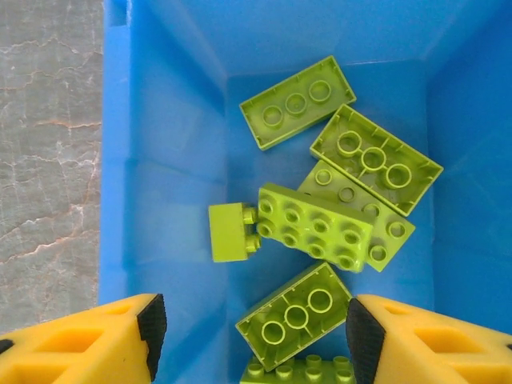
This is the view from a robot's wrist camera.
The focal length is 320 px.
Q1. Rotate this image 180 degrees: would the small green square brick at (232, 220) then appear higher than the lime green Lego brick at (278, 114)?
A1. yes

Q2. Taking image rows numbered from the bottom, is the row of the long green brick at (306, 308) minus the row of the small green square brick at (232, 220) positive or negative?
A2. negative

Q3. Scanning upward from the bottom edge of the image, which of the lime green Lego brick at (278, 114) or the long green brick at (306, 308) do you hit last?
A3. the lime green Lego brick

